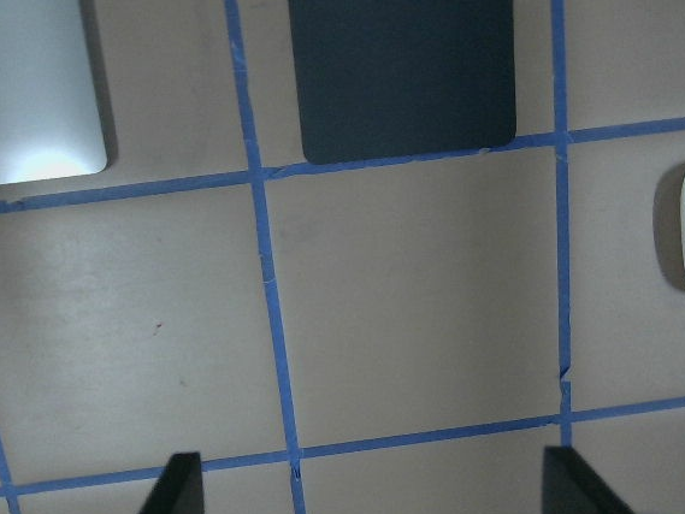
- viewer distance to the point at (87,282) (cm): 43.9
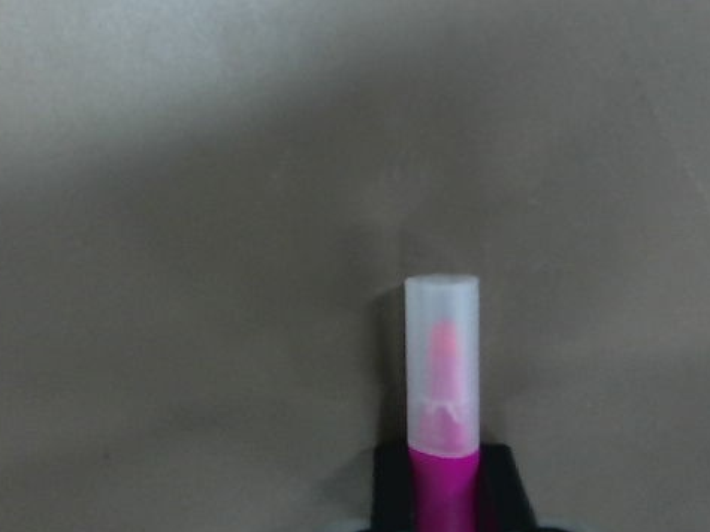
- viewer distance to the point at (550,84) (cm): 14.9
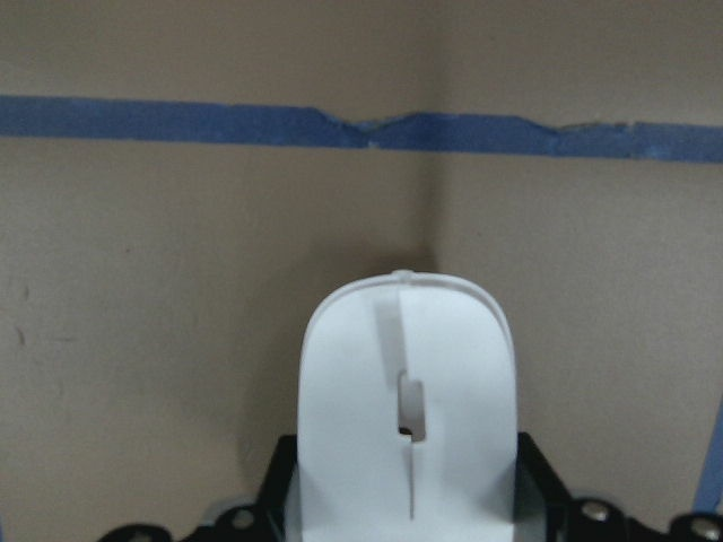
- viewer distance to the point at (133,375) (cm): 15.4
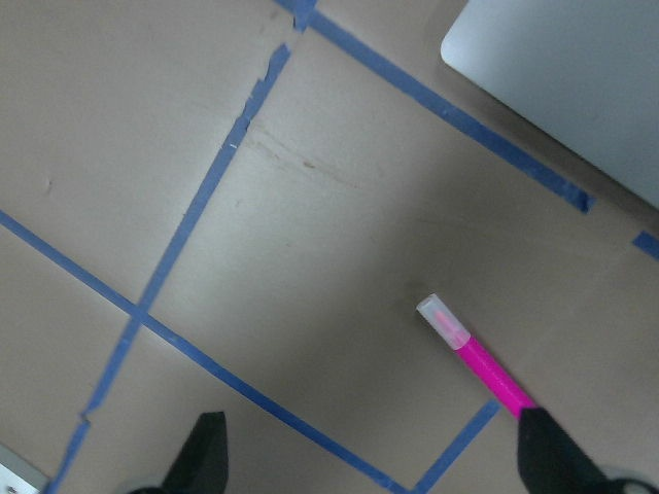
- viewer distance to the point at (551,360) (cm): 30.8
